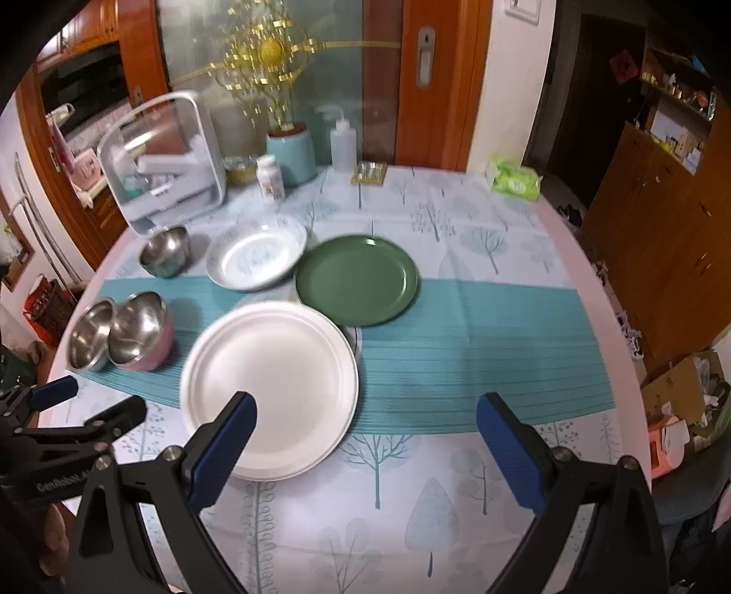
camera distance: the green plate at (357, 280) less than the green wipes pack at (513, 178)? Yes.
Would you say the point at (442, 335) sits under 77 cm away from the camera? Yes.
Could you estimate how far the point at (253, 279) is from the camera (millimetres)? Approx. 415 mm.
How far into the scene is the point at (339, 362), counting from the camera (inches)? Approx. 12.8 in.
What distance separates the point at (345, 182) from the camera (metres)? Approx. 0.590 m.
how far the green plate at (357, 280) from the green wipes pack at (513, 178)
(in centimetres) Approx. 49.8 cm.
